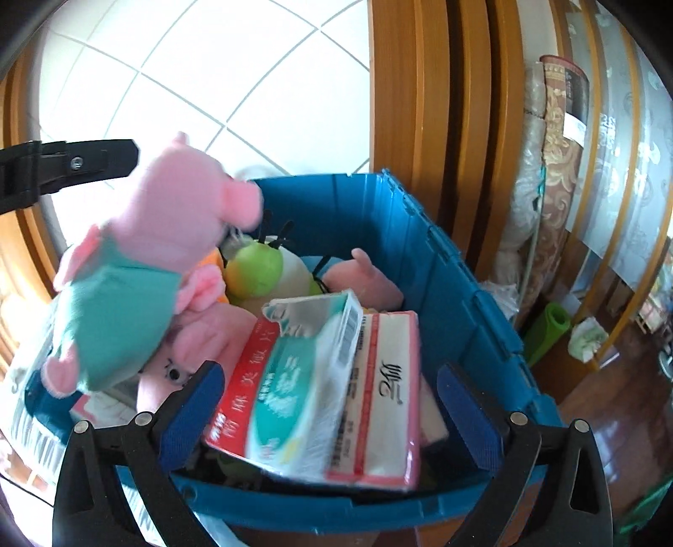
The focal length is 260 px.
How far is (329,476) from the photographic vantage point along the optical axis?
10.1 cm

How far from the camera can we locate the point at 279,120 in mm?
642

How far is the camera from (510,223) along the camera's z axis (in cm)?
72.8

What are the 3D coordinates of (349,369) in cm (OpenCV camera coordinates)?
(1.0, 4.4, 13.2)

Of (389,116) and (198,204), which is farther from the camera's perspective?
(389,116)

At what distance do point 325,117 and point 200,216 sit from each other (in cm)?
70.3

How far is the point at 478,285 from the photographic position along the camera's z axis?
7.43 inches

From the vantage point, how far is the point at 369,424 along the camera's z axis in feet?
0.374

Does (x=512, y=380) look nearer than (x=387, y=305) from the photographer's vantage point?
Yes

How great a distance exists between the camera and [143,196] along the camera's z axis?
96mm

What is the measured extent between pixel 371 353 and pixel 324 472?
7.0 centimetres

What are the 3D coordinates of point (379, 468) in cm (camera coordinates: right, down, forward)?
(2.3, 8.6, 9.9)

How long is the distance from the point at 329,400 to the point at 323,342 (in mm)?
31

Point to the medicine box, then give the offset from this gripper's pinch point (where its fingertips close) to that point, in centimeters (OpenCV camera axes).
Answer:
(290, 383), offset (-2.2, 1.3, -0.4)

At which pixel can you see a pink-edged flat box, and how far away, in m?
(387, 404), 0.119 m

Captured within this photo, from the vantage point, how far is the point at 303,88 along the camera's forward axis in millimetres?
588

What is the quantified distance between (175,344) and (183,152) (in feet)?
0.367

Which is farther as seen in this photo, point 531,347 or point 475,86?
point 531,347

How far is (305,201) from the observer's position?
0.544 metres
